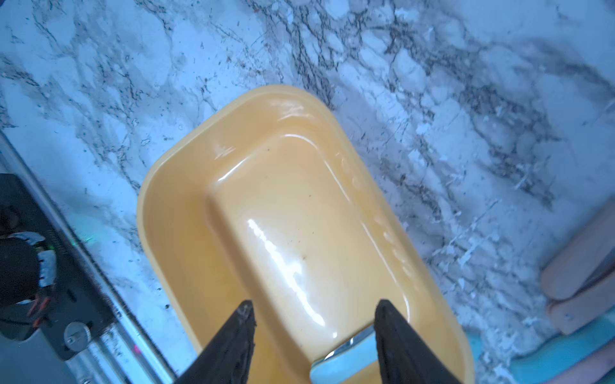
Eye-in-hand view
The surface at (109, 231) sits 23.0 centimetres from the camera.
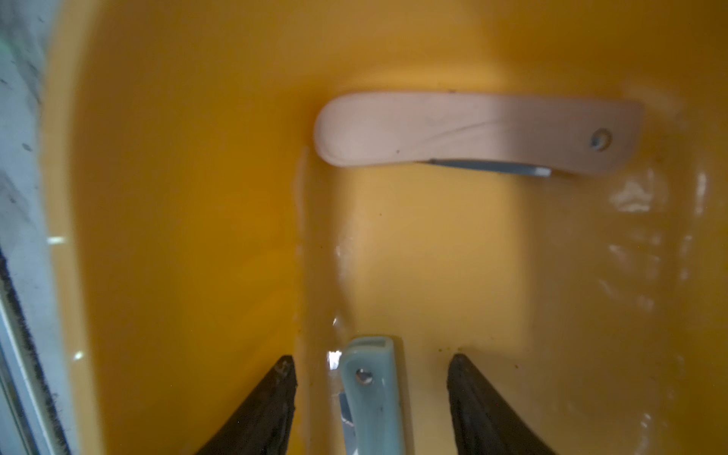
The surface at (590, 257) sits 9.0 centimetres from the camera.
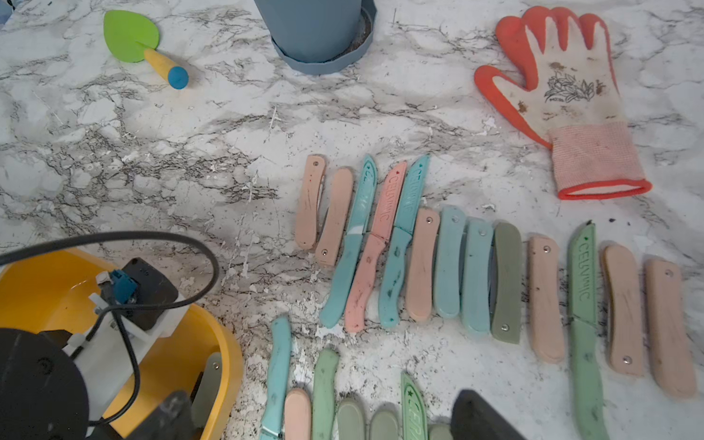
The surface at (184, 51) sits 42.2 centimetres from the camera.
